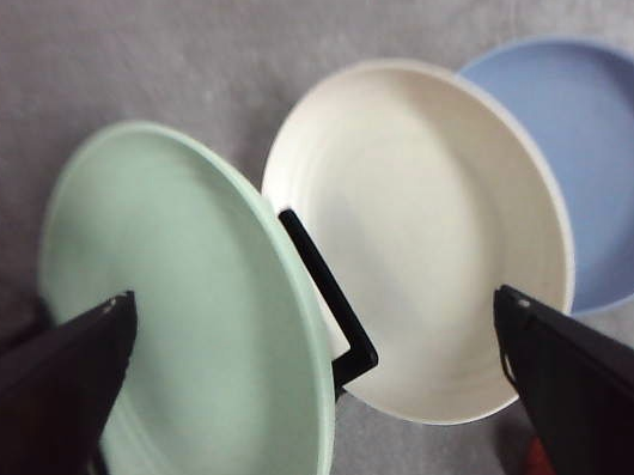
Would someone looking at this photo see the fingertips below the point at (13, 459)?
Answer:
nope
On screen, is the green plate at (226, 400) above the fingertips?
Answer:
nope
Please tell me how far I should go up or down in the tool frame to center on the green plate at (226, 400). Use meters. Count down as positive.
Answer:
0.10
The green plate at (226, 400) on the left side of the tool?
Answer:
yep
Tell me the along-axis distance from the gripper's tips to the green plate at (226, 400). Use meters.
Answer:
0.08
